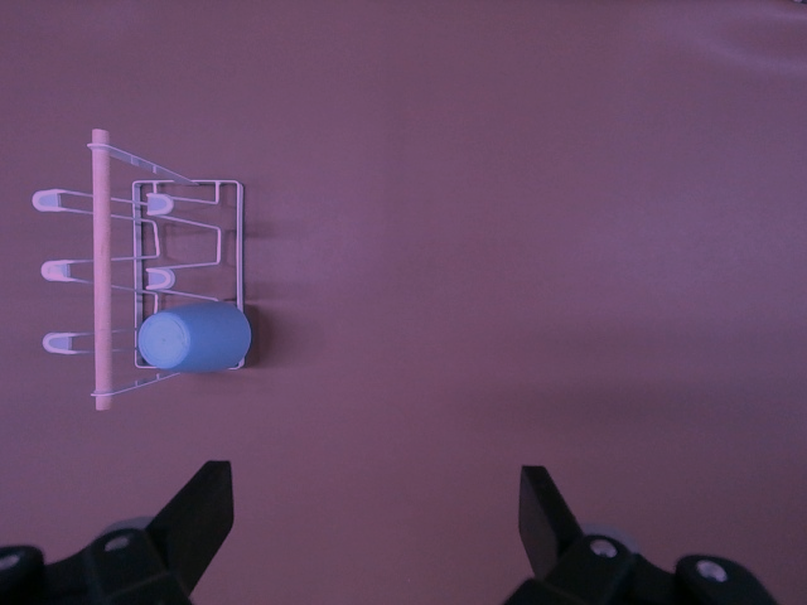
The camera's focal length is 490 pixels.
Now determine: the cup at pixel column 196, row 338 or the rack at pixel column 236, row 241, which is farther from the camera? Of the cup at pixel column 196, row 338 and the rack at pixel column 236, row 241, the one farther from the camera is the rack.
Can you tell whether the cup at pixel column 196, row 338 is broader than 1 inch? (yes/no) yes
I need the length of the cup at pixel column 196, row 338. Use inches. Based on the photo, the length of the cup at pixel column 196, row 338 is estimated at 4.6 inches.
